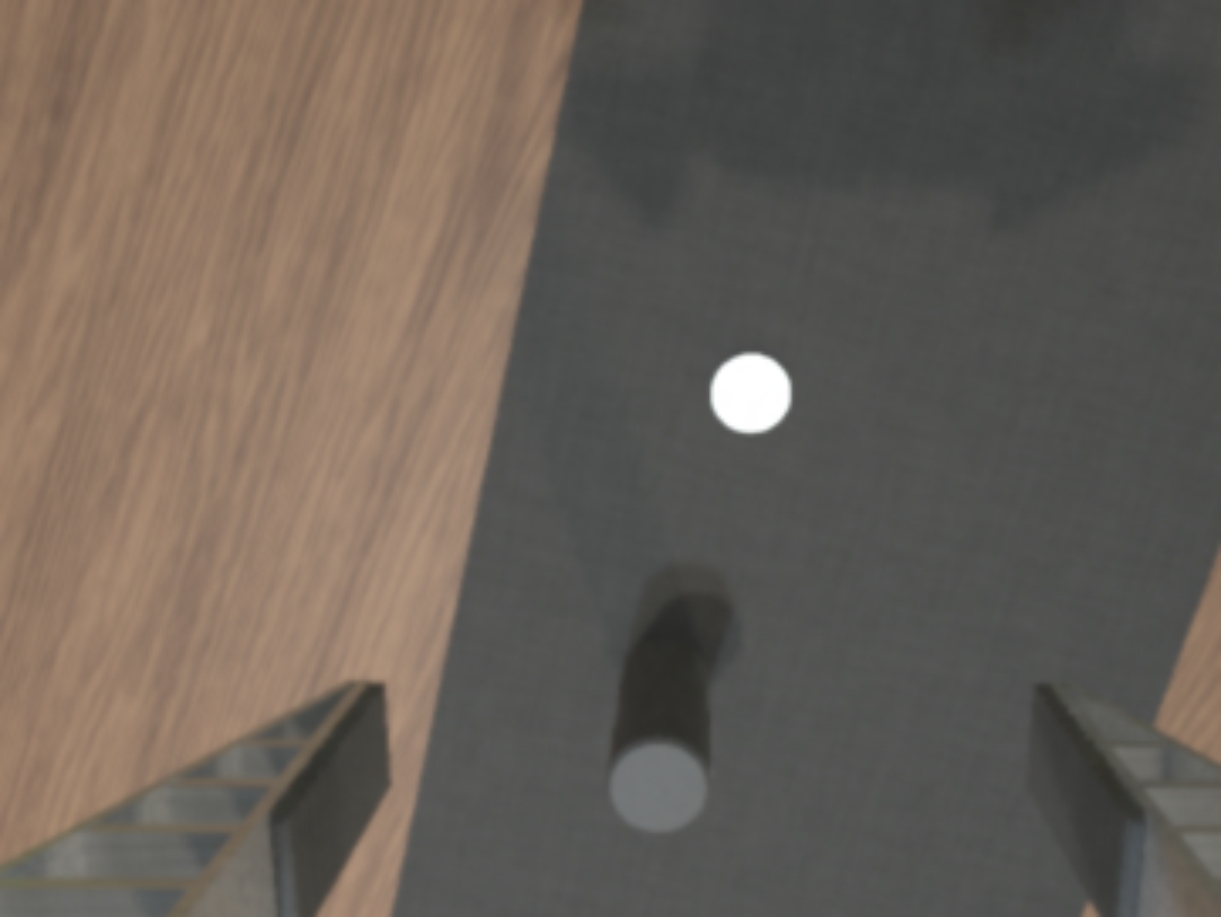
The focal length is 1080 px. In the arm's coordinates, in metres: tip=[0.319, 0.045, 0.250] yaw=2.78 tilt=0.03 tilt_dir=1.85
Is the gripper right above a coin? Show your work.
Coin: pixel (749, 394)
Where the gripper would land: (700, 416)
Offset right in the picture ≈ 0.014 m
Offset up in the picture ≈ 0.008 m
Picture right, in the arm's axes = (cos(yaw), sin(yaw)) = (cos(2.78), sin(2.78)) = (-0.935, 0.354)
Picture up, in the arm's axes = (-sin(yaw), cos(yaw)) = (-0.354, -0.935)
Move = offset right × picture right + offset up × picture up = 0.014 × (-0.935, 0.354) + 0.008 × (-0.354, -0.935) = (-0.016, -0.003) m
Target = tip + move = (0.319, 0.045) + (-0.016, -0.003) = (0.303, 0.042) m
Distance to move = √((-0.016)² + (-0.003)²) = 0.016 m
Lined up (within 0.02 m)? 0.016 < 0.02, so yes
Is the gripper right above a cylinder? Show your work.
Cylinder: pixel (661, 739)
Where the gripper would land: (700, 416)
Offset right in the picture ≈ -0.011 m
Offset up in the picture ≈ -0.075 m
Picture right, in the arm's axes = (cos(yaw), sin(yaw)) = (cos(2.78), sin(2.78)) = (-0.935, 0.354)
Picture up, in the arm's axes = (-sin(yaw), cos(yaw)) = (-0.354, -0.935)
Move = offset right × picture right + offset up × picture up = -0.011 × (-0.935, 0.354) + (-0.075) × (-0.354, -0.935) = (0.037, 0.066) m
Target = tip + move = (0.319, 0.045) + (0.037, 0.066) = (0.356, 0.111) m
Distance to move = √(0.037² + 0.066²) = 0.076 m
Lined up (within 0.02 m)? 0.076 ≥ 0.02, so no
